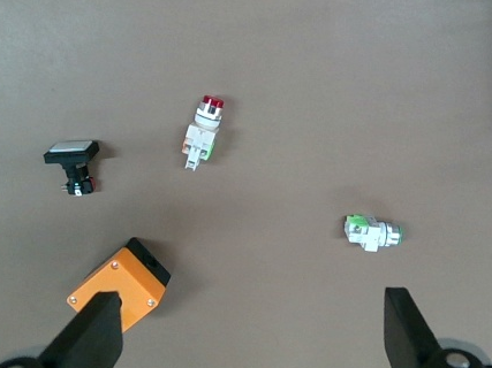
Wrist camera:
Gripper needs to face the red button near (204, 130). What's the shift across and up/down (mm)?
left: 77 millimetres, then up: 34 millimetres
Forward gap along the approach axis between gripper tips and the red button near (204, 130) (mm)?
332 millimetres
